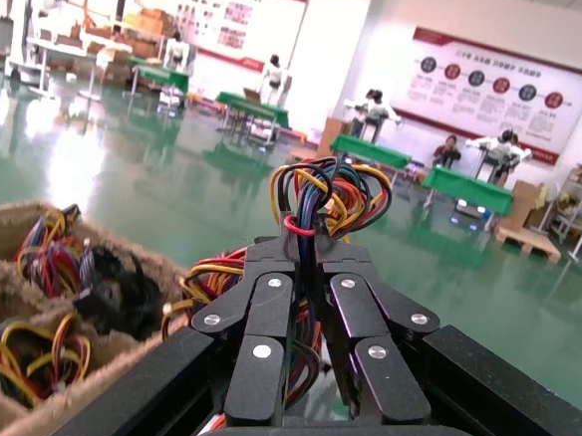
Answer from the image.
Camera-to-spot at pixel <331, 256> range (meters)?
about 0.133 meters

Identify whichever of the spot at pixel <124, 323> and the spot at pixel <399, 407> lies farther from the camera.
the spot at pixel <124, 323>

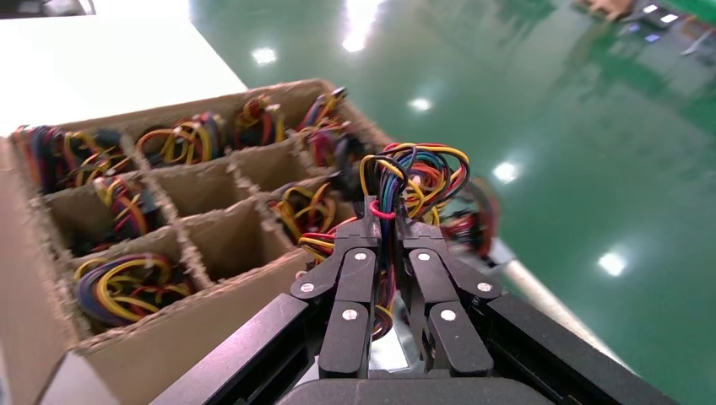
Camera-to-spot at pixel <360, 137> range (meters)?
about 0.493 meters

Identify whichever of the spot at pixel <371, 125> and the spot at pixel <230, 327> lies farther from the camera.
the spot at pixel <371, 125>

